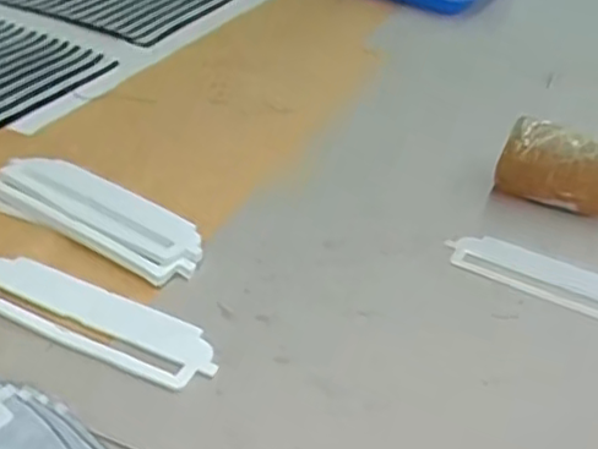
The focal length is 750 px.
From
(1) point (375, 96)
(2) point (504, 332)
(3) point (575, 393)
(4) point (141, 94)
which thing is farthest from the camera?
(1) point (375, 96)

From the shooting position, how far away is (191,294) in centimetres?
51.8

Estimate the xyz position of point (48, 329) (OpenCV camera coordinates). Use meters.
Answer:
(-0.160, 0.067, 0.479)

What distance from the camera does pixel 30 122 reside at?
26.86 inches

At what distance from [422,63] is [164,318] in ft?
2.08

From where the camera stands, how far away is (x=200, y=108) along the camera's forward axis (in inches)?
29.74

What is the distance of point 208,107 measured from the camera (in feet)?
2.48

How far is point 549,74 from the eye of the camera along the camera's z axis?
2.927ft

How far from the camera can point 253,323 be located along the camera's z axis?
49.8 cm

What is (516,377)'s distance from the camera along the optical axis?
475 millimetres

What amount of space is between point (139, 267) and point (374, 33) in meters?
0.60

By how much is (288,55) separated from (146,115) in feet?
0.67

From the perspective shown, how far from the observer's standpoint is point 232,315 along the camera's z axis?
0.50 meters

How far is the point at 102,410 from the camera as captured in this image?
1.423ft

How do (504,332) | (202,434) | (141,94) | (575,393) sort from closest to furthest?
(202,434), (575,393), (504,332), (141,94)

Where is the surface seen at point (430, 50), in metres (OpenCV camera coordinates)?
(0.174, -0.230, 0.991)

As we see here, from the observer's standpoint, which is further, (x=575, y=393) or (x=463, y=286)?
(x=463, y=286)

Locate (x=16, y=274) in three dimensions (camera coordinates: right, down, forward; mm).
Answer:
(-193, 34, 512)

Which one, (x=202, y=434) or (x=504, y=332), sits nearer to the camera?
(x=202, y=434)

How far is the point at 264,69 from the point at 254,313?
388 mm

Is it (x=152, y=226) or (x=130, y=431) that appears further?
(x=152, y=226)

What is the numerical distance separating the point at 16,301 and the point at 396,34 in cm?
69.0

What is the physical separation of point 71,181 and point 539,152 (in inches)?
14.78
